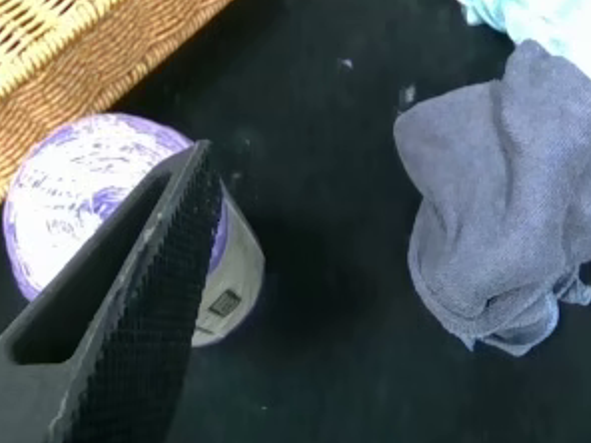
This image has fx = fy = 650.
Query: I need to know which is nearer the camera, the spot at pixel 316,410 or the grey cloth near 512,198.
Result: The grey cloth near 512,198.
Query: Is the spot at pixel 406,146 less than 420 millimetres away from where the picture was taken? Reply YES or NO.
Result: YES.
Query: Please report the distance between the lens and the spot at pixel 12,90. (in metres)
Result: 0.26 metres.
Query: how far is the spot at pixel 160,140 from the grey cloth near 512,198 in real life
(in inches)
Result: 5 inches.
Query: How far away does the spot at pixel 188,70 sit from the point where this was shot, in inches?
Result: 13 inches.
